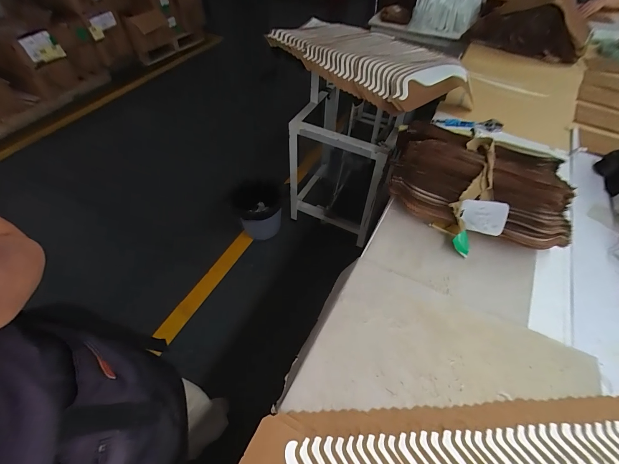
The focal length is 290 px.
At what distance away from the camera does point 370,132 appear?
229.1cm

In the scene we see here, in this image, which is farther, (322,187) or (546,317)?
(322,187)

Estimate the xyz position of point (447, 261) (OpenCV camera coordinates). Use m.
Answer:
(0.328, 0.069, 0.686)

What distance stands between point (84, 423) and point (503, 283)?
79.6 centimetres

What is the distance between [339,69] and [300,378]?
1022 millimetres

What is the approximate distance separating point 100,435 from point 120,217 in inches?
62.93

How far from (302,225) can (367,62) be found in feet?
2.996

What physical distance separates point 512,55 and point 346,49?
1.112 metres

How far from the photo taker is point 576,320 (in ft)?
2.041

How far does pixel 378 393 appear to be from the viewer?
0.517 m

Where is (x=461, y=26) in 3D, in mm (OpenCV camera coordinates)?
(1011, -1370, 1920)

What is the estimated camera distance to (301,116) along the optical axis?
4.145ft

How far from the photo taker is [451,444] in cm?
47.6

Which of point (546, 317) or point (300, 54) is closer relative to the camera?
point (546, 317)

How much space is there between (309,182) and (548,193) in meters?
1.129

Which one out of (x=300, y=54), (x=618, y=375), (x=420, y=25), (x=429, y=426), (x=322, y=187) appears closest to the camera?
(x=429, y=426)

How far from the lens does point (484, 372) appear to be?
547 millimetres

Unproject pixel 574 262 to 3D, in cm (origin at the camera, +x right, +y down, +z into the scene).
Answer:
(64.8, 7.4, 70.6)

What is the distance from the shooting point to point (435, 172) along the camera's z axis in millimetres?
747

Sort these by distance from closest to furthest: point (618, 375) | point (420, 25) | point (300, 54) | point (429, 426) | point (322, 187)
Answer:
point (429, 426), point (618, 375), point (300, 54), point (322, 187), point (420, 25)

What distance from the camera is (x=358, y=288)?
62.4 centimetres

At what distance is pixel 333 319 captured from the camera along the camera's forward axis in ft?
1.944

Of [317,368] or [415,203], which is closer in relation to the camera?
[317,368]
